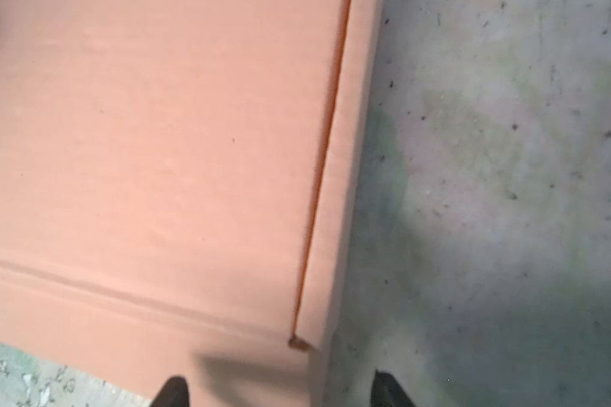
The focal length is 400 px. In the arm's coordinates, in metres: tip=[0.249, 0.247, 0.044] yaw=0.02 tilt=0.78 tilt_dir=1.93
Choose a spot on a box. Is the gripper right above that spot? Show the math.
Box: at (110, 192)
Where the gripper would land: (269, 396)
Error right in the image: about -0.041 m
Error up in the image: about 0.046 m
Image right, in the arm's axes = (cos(yaw), sin(yaw)) = (cos(0.02), sin(0.02)) = (1.000, 0.020)
Image up, in the arm's axes = (-sin(yaw), cos(yaw)) = (-0.020, 1.000)
Move = error right * image right + error up * image up = -0.041 * (1.000, 0.020) + 0.046 * (-0.020, 1.000) = (-0.042, 0.045) m
New position = tip + move = (0.249, 0.247) + (-0.042, 0.045) = (0.207, 0.292) m
Length of the move = sqrt((-0.042)^2 + 0.045^2) = 0.062 m
Lined up (within 0.02 m)? 0.062 >= 0.02, so no
